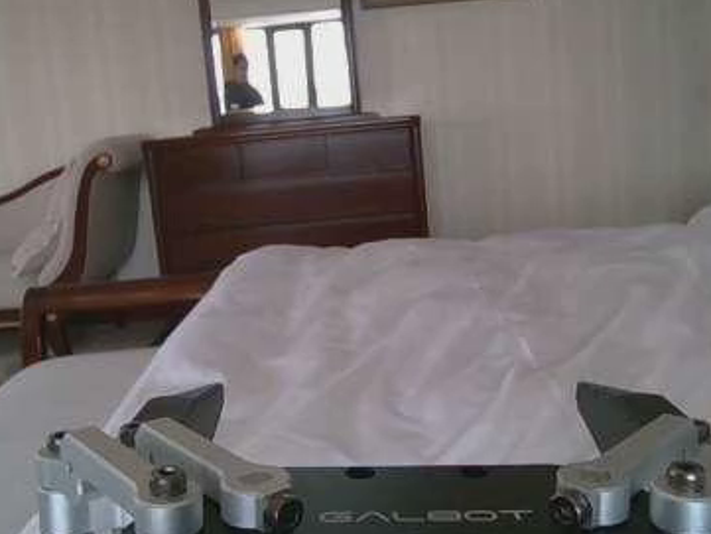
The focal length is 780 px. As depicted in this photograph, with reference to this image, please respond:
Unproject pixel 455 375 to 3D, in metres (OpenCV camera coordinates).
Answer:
(0.115, 0.122, 0.892)

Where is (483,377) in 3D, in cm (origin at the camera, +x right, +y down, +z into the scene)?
(14.4, 12.3, 87.8)

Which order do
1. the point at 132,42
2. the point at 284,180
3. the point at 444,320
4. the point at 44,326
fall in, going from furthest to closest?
the point at 132,42, the point at 284,180, the point at 44,326, the point at 444,320

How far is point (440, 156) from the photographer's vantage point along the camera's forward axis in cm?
372.1

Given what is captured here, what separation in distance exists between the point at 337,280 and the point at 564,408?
0.705 meters

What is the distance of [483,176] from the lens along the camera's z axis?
3744 millimetres

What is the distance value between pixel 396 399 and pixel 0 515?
0.599 m

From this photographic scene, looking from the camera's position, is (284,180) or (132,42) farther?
(132,42)

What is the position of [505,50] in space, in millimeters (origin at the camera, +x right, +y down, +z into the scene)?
(713, -1031, 3628)

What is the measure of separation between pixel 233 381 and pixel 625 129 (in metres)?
3.226

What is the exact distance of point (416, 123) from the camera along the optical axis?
10.604ft

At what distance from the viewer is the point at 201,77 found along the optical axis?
3.620 meters

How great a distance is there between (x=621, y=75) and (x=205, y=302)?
2.973 metres

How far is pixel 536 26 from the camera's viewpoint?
3.610 metres

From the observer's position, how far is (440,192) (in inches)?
147.77

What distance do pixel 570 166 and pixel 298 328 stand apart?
9.392ft

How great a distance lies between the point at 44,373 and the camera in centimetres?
164.7

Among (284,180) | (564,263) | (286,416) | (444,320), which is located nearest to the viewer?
(286,416)

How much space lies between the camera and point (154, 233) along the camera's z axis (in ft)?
11.383

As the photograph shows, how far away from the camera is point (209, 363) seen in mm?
986

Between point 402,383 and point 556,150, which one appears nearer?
point 402,383

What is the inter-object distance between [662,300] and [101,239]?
2.512 m
